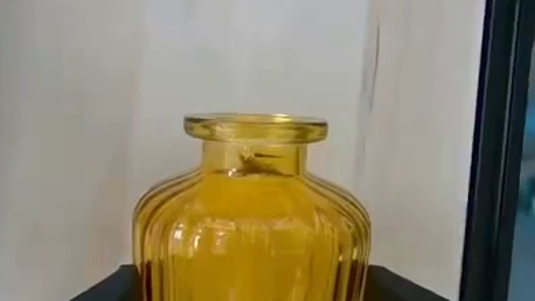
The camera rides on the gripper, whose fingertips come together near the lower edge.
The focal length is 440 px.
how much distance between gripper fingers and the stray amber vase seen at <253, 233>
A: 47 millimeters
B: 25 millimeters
B: 25 millimeters
